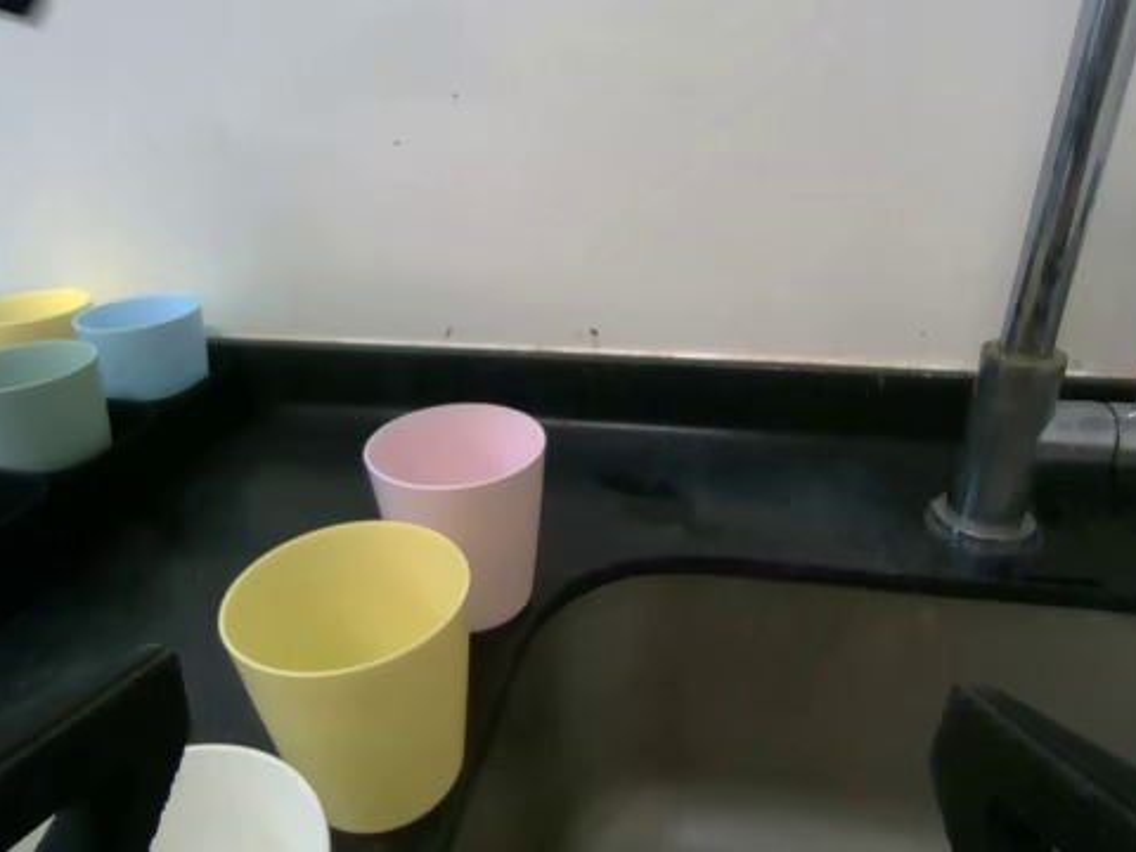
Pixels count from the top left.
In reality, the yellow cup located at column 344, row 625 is 7 centimeters wide.
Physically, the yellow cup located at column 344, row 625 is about 10 centimeters in length.
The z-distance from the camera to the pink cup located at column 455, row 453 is 37 centimeters.
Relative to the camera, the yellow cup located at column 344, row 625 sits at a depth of 28 centimeters.
